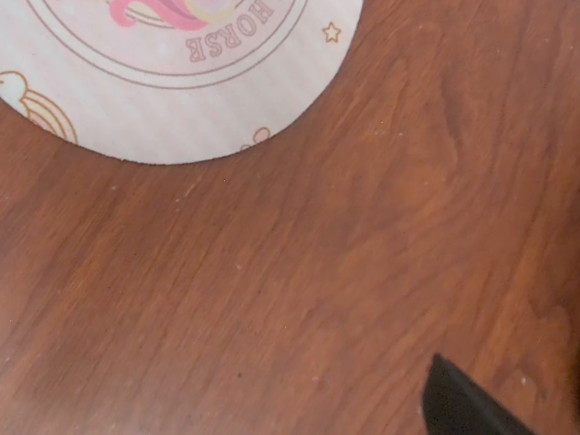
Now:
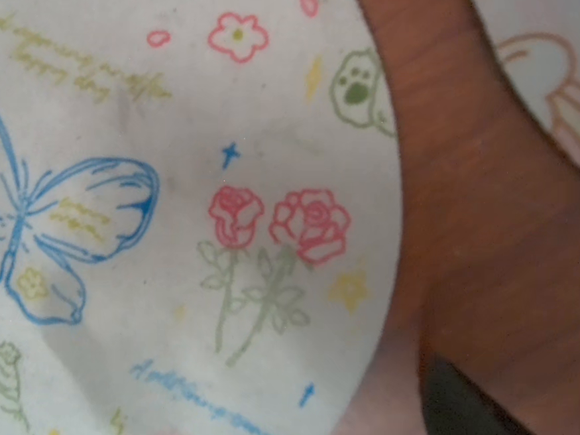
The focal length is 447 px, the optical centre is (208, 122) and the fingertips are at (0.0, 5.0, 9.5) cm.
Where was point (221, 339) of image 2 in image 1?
out of view
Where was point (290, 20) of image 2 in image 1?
out of view
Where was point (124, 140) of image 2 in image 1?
out of view
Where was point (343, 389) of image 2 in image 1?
out of view
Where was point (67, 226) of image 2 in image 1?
out of view
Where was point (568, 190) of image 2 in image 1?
[52, 146]
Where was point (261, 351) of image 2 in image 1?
out of view
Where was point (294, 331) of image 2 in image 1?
out of view
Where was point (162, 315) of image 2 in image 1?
out of view
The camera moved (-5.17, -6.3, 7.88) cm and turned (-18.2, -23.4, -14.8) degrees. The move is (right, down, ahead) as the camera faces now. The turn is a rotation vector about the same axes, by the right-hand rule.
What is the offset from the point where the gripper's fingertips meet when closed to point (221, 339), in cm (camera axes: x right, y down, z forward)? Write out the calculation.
In image 1: out of view, so can't triangulate
Estimated depth ≈ 10.2 cm
Right of the camera ≈ 0.3 cm
Down from the camera ≈ 4.6 cm
Offset = (right, down, depth) − fingertips = (0.3, 4.6, 10.2) − (0.0, 5.0, 9.5) = (0.3, -0.4, 0.7) cm
If I closed now, would that point be between the fingertips? maybe
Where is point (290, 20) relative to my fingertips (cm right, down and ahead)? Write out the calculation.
In image 1: out of view, so can't triangulate
Estimated depth ≈ 8.8 cm
Right of the camera = (x − centre x) × depth ÷ focal length = (290 − 208) × 8.8 ÷ 447 = 1.6 cm
Down from the camera = (y − centre y) × depth ÷ focal length = (20 − 122) × 8.8 ÷ 447 = -2.0 cm
Offset = (right, down, depth) − fingertips = (1.6, -2.0, 8.8) − (0.0, 5.0, 9.5) = (1.6, -7.0, -0.7) cm
If I closed now, would that point be between the fingertips? no
